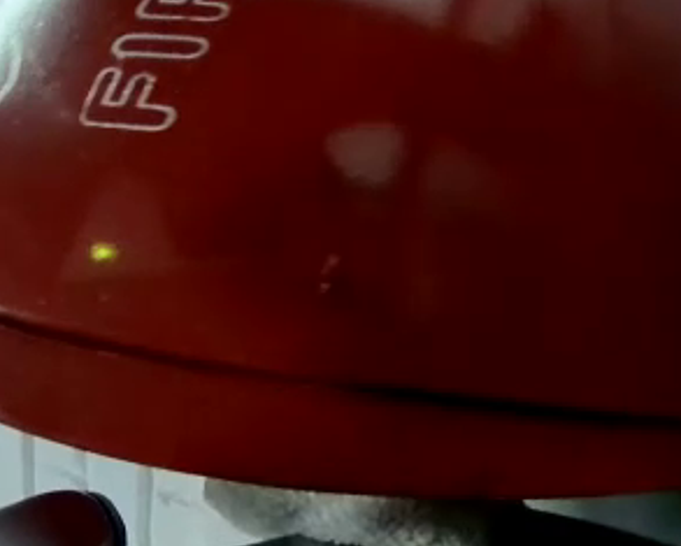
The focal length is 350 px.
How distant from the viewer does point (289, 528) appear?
8.0cm

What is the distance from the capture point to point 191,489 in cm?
25.6

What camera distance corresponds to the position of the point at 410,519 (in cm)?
7.3

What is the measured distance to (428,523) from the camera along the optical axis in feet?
0.232

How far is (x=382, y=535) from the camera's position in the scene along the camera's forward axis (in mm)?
73

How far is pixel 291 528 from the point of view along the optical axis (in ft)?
0.262

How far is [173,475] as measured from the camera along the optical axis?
0.260m

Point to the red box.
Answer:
(333, 149)
